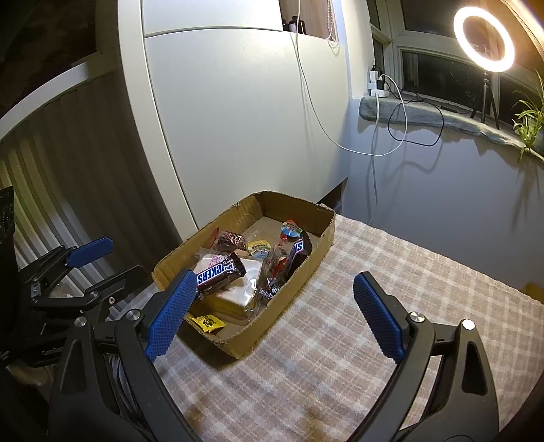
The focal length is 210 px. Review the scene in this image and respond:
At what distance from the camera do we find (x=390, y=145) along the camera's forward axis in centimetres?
61.0

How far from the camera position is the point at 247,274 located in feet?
0.900

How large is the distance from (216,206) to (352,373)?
0.364 metres

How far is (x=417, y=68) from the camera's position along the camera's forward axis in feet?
2.734

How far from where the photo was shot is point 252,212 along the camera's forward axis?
0.412m

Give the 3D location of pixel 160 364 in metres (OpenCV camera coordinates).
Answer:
(-0.151, 0.201, 0.198)

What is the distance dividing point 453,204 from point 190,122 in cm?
79.1

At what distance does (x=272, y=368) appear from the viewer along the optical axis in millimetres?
197

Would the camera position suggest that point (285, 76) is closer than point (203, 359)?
No

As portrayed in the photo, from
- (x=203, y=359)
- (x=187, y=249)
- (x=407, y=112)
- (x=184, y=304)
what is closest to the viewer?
(x=184, y=304)

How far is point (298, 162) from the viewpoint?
21.55 inches

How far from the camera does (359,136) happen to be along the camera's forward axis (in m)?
0.681

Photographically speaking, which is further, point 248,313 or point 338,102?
point 338,102

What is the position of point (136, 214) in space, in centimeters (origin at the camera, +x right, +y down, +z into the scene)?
(-30.4, -0.1, 39.5)

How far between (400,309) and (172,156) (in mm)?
344

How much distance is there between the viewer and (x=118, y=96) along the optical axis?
0.235 m

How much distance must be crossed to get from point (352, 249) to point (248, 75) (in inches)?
14.81

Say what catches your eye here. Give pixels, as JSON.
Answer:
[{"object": "checked cloth", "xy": [353, 307]}]
